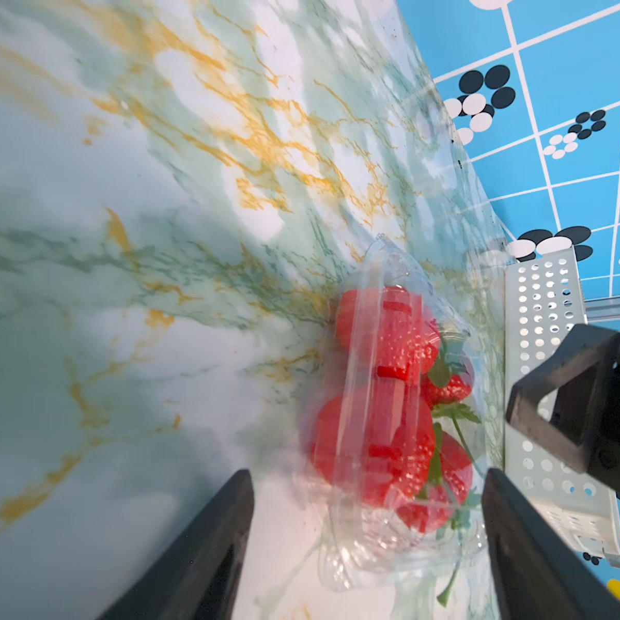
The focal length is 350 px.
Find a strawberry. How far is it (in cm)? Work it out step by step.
Position in the image: (398, 437)
Opposite edges: (316, 426), (432, 454)
Size in pixels = sqrt((432 - 316)^2 + (454 - 426)^2) = 119 px
Physical size ≈ 4.4 cm
Distance = focal length * physical size / size in pixels = 350 * 4.4 / 119 = 12.9 cm
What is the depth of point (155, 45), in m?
0.098
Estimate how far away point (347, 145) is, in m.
0.178
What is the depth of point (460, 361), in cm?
16.8
